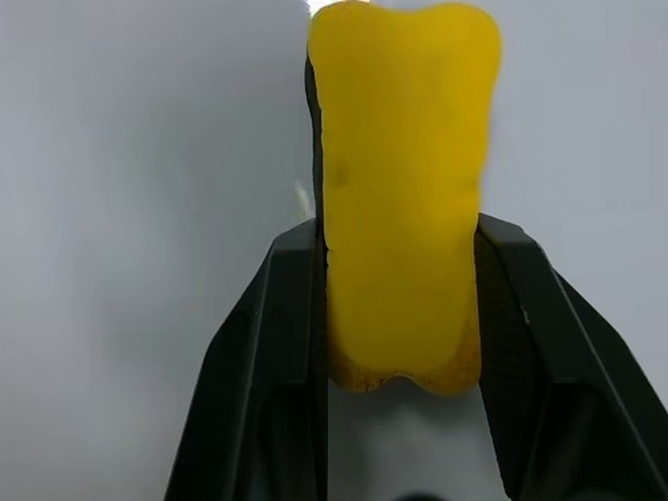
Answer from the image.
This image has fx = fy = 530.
I'm wondering whether the yellow block is less wide than 1 centimeter. (yes/no) Answer: No
Give me the longest visible dimension of the yellow block. In cm, please. Roughly is fine. Answer: My estimate is 6 centimeters.
